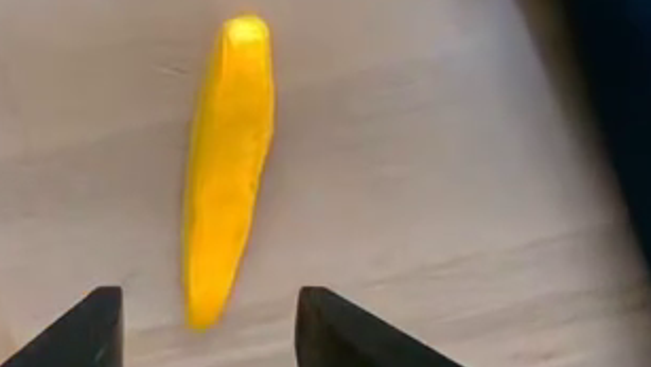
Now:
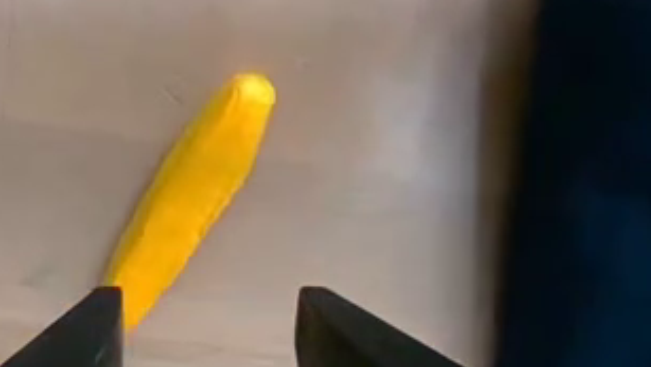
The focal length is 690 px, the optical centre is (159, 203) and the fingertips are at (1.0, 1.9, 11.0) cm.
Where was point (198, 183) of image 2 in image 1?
[227, 142]
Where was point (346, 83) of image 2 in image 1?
out of view
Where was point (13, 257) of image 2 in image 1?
[99, 273]
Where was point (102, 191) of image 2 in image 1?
[152, 184]
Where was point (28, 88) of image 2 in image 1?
[41, 116]
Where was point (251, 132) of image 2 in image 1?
[258, 72]
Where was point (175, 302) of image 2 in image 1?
[264, 259]
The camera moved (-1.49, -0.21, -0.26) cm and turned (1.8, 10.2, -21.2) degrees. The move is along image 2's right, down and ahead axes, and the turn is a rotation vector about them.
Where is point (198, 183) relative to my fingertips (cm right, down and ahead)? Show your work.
In image 1: (227, 142)
Lens distortion: small
With the camera's turn undone = (227, 142) rotated by (-1.8, -10.2, 21.2) degrees = (120, 170)
Parallax in x = 120 - 198 = -78 px
Pixels from centre = 120 - 159 = -39 px
Depth = (focal length * move right - pixels from centre * move ahead) / parallax = (690 * (-1.49) - (-39) * (-0.26)) / (-78) = (-1028.1 - 10.14) / (-78) = -1038.24 / (-78) = 13.3 cm
Right of the camera = (x - centre x) * depth / focal length = (198 - 159) * 13.3 / 690 = 0.8 cm
Down from the camera = (y - centre y) * depth / focal length = (183 - 203) * 13.3 / 690 = -0.4 cm
Offset = (right, down, depth) - fingertips = (0.8, -0.4, 13.3) - (1.0, 1.9, 11.0) = (-0.2, -2.3, 2.3) cm
Between the fingers? no
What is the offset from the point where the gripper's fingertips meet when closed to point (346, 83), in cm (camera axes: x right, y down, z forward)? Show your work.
In image 1: out of view, so can't triangulate
Estimated depth: about 14.2 cm
Right of the camera = (x - centre x) * depth / focal length = (346 - 159) * 14.2 / 690 = 3.8 cm
Down from the camera = (y - centre y) * depth / focal length = (83 - 203) * 14.2 / 690 = -2.5 cm
Offset = (right, down, depth) - fingertips = (3.8, -2.5, 14.2) - (1.0, 1.9, 11.0) = (2.8, -4.4, 3.2) cm
Between the fingers? no
